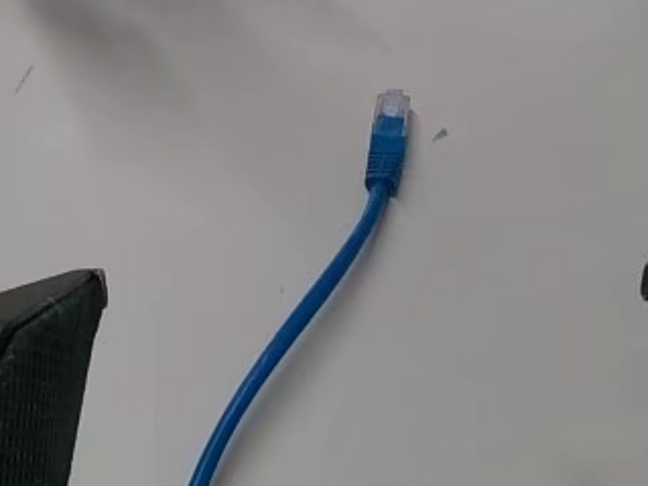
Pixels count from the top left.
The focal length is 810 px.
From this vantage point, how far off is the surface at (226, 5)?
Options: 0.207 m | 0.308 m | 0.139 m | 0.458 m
0.308 m
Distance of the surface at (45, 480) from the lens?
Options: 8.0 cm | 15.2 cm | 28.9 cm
8.0 cm
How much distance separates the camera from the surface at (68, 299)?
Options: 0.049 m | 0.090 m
0.090 m
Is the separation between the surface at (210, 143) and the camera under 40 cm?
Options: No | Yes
Yes
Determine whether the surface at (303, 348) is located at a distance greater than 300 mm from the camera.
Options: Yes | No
No
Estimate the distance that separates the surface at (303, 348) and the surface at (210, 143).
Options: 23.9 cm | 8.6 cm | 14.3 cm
8.6 cm
